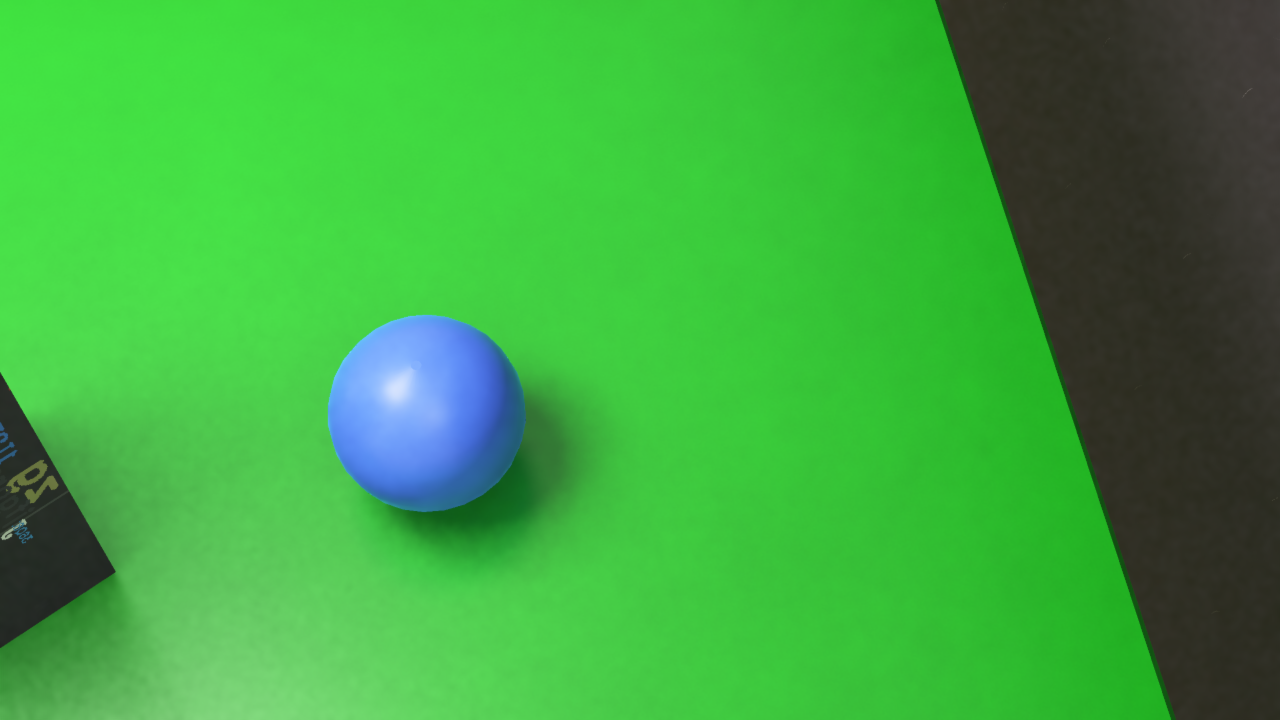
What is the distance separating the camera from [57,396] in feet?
2.170

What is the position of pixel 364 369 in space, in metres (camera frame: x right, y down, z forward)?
(-0.077, 0.003, 0.603)

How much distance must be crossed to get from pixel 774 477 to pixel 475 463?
95 millimetres

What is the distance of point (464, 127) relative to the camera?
70.8 cm

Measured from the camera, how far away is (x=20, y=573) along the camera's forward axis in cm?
59.8

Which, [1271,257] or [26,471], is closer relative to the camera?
[26,471]

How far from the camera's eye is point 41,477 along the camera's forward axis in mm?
571

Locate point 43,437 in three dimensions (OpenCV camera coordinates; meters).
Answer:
(-0.181, 0.023, 0.655)

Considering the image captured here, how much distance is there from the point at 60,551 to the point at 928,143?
30.0 centimetres

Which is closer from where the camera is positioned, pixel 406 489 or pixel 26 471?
pixel 26 471

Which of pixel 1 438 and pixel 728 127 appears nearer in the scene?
pixel 1 438

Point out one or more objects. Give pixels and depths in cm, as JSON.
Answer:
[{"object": "ball", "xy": [426, 413], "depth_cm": 59.5}]

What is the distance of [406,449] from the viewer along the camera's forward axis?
597mm

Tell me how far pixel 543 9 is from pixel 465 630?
0.226 metres

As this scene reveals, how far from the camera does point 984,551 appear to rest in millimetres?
629

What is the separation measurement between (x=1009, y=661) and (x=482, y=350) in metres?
0.173

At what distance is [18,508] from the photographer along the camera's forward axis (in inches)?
22.62

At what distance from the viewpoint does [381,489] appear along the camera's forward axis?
608 millimetres
